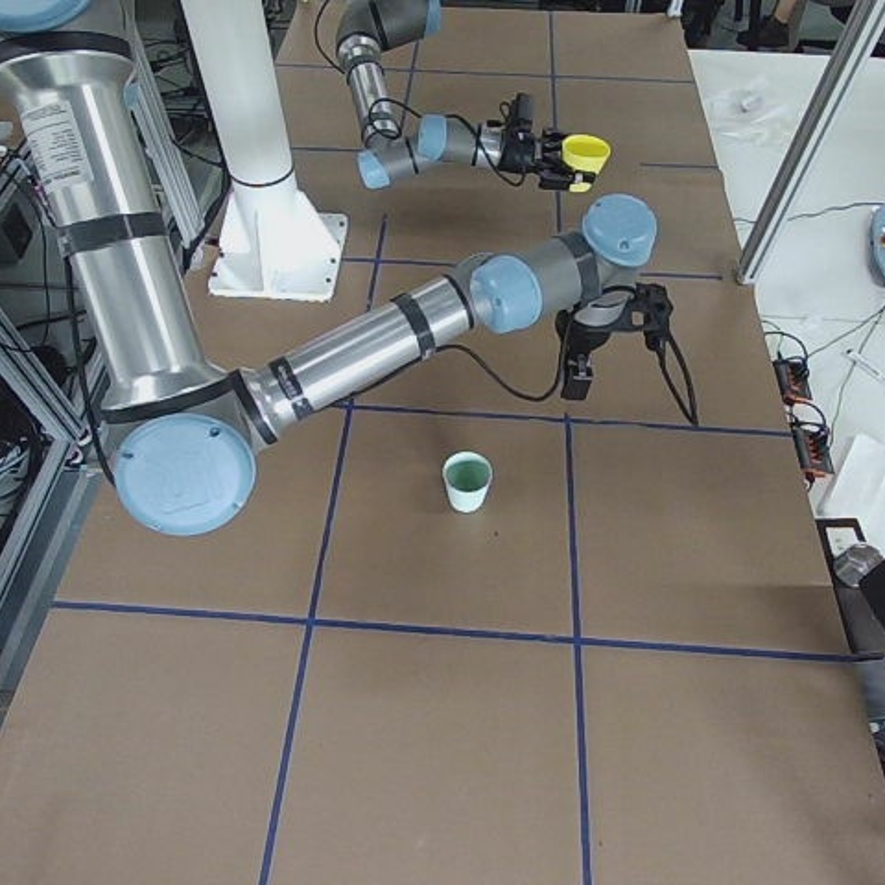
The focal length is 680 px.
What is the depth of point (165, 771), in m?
0.908
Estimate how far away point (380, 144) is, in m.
1.337
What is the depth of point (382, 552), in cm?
108.8
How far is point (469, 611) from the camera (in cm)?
103.2
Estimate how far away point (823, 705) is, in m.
0.955
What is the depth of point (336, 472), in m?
1.174
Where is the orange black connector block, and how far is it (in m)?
(810, 428), 1.295 m
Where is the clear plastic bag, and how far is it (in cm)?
(743, 109), 196.0 cm
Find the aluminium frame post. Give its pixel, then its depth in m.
(861, 30), 1.015 m
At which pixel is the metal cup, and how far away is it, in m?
(856, 559), 1.098 m
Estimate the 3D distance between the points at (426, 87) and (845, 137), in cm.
120.4
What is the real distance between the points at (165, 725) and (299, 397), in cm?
52.0
